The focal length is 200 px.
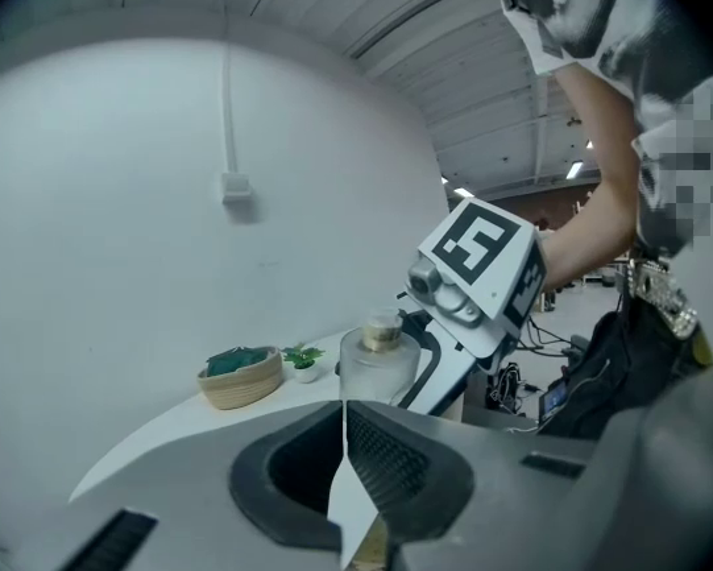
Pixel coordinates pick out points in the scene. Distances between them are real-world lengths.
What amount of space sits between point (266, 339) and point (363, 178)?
951 mm

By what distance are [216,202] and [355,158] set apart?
774 millimetres

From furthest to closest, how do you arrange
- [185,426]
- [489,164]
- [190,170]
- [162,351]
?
[489,164] > [190,170] > [162,351] > [185,426]

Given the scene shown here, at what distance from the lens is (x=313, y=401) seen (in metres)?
0.39

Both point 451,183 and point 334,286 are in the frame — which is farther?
point 451,183

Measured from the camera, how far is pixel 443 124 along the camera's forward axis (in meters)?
2.25

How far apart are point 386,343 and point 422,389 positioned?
0.145 ft

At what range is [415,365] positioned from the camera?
142 millimetres

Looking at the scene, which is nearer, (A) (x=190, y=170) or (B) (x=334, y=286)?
(A) (x=190, y=170)

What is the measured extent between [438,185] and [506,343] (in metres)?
2.12

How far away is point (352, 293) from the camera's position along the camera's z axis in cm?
94.2

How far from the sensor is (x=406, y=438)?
6.1 cm

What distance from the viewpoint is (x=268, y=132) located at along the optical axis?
0.66m

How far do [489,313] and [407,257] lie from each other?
1258 mm

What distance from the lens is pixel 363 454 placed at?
0.262ft

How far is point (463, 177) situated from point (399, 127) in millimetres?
3652

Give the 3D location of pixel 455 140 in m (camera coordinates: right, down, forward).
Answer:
(1.585, -2.300, 2.651)

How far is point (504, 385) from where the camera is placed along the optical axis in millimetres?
1478

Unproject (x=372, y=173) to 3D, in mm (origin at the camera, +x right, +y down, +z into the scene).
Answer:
(100, -663, 1104)

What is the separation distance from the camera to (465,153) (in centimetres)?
307.3

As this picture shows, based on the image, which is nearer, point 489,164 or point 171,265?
point 171,265

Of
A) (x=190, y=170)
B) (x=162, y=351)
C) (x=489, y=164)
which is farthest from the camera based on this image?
(x=489, y=164)

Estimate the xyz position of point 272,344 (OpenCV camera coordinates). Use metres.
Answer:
(-0.298, 0.210, 0.648)
